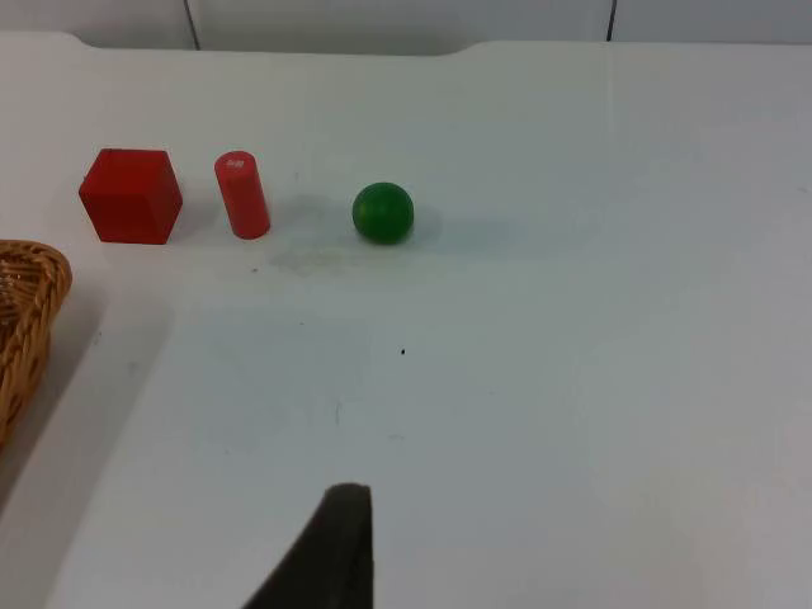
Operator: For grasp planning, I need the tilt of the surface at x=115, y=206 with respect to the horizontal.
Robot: about 88°
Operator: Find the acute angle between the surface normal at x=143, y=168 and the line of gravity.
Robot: about 2°
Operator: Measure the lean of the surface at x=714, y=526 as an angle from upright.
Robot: about 90°
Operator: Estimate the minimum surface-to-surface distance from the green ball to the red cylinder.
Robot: about 6.5cm
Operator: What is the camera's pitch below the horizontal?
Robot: about 48°
